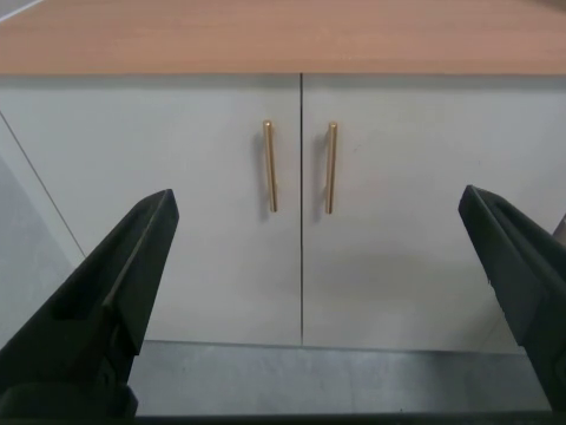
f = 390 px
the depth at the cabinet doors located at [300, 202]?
0.61 meters
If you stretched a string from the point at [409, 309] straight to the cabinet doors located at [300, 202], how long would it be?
0.39 meters
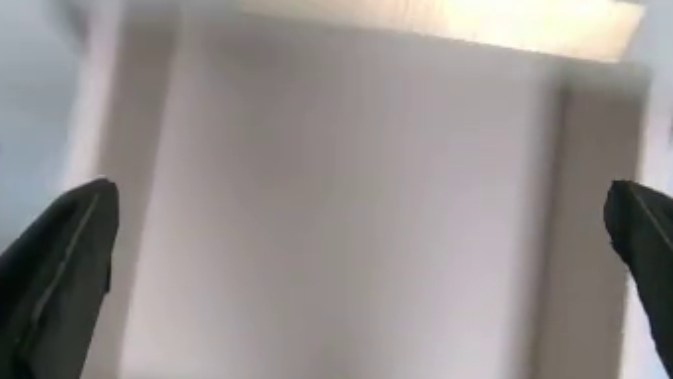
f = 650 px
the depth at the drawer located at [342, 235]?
0.53 meters
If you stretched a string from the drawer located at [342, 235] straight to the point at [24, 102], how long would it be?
0.43 meters
